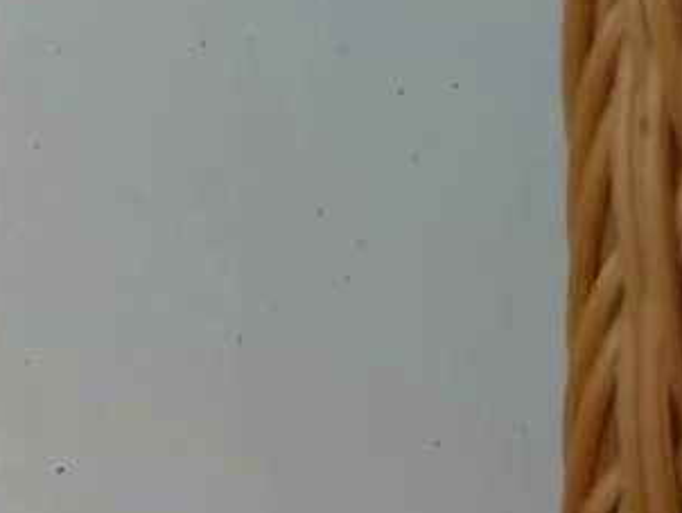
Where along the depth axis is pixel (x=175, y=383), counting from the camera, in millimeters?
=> 257
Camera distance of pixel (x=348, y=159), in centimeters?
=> 27.8
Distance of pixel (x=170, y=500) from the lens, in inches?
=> 10.1
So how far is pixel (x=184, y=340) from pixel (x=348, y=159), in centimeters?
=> 5.1
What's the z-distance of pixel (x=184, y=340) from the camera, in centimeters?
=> 25.8
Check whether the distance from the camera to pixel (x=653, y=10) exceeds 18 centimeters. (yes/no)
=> no
